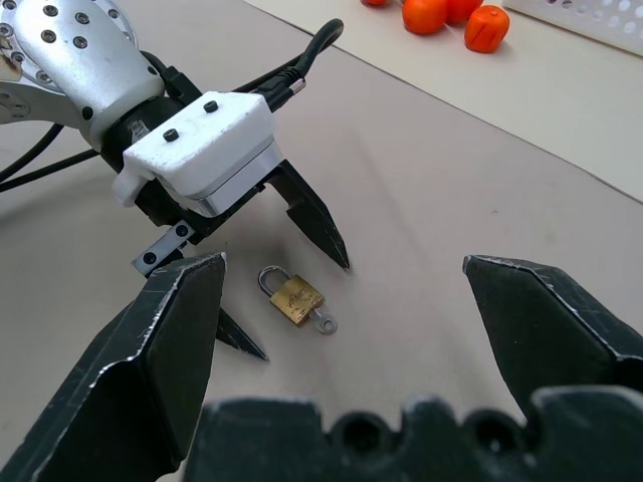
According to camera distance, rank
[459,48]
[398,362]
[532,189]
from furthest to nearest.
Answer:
[459,48] > [532,189] > [398,362]

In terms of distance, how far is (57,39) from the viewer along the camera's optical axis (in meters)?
0.165

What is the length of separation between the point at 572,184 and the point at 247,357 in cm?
25.8

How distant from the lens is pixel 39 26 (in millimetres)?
163

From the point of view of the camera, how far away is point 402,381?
20.7cm

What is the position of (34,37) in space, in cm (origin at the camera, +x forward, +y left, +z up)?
(16.2, 11.8, 8.4)

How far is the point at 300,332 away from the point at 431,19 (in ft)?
1.054

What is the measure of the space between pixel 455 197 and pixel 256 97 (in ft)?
0.594

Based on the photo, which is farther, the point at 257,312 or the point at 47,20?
the point at 257,312

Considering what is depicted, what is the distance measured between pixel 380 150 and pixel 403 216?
0.062 m

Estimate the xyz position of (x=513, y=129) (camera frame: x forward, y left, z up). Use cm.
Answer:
(31.8, -15.8, 8.9)

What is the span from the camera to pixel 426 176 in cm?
28.4

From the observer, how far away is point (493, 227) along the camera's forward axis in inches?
10.31

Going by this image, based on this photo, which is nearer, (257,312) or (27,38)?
(27,38)

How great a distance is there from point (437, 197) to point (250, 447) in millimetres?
251

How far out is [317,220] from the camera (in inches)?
8.73

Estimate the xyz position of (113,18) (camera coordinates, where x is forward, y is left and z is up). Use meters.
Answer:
(0.187, 0.099, 0.106)

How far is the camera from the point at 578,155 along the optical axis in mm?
304

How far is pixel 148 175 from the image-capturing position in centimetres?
14.7

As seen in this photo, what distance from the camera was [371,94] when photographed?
13.12 inches

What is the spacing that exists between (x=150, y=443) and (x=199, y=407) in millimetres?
14

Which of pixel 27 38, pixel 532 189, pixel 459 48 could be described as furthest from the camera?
pixel 459 48

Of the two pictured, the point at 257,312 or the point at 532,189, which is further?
the point at 532,189
